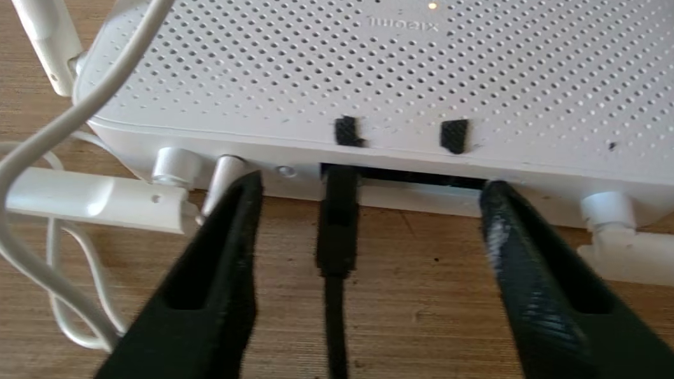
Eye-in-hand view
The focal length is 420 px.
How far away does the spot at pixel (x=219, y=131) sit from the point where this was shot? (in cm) roughly 11.5 cm
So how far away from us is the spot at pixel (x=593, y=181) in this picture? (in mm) roughly 111 mm
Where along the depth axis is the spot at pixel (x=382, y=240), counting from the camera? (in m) roughly 0.137 m
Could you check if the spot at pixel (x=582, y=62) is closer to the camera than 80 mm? no
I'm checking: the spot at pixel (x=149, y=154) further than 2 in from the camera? yes
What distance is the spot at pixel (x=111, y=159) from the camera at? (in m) roughly 0.154 m
